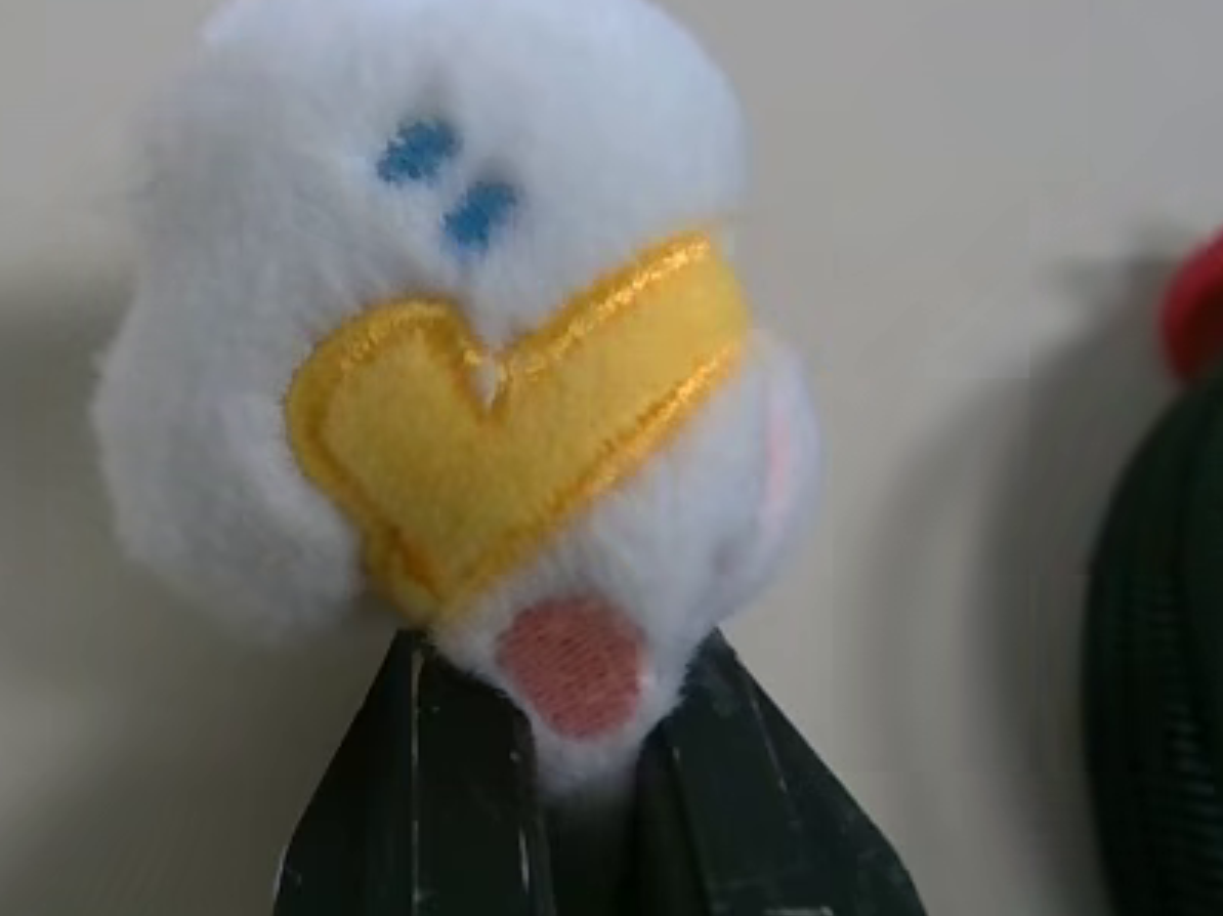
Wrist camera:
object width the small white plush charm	5.0 cm
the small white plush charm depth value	7.4 cm
